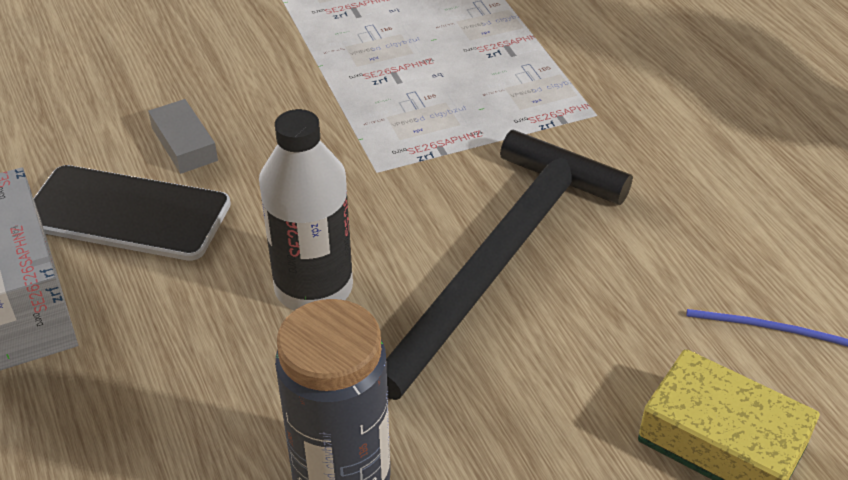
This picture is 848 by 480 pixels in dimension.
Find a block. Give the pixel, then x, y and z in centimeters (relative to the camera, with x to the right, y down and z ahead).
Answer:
[183,136], at (-20.5, -8.8, 96.6)

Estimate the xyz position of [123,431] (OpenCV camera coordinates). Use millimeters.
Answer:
(-205, 131, 775)

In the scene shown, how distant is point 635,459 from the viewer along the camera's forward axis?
0.758 metres

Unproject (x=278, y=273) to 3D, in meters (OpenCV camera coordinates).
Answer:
(-0.107, 0.025, 0.833)

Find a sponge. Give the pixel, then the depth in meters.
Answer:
[725,423], 0.732 meters

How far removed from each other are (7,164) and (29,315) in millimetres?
232

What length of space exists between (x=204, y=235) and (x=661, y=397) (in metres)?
0.378

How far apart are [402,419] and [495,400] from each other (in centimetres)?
6.7

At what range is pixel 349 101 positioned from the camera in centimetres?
103.2

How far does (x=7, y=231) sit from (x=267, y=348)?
0.202 m

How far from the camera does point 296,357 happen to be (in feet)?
2.084

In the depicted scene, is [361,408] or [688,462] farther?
[688,462]

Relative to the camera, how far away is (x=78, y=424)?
0.779 m

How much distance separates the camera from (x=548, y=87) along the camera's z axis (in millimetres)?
1046

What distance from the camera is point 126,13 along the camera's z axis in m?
1.134

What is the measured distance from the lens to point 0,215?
32.28 inches

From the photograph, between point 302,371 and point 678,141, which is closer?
point 302,371

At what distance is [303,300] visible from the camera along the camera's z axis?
2.758 ft

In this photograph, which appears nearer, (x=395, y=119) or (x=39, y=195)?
(x=39, y=195)
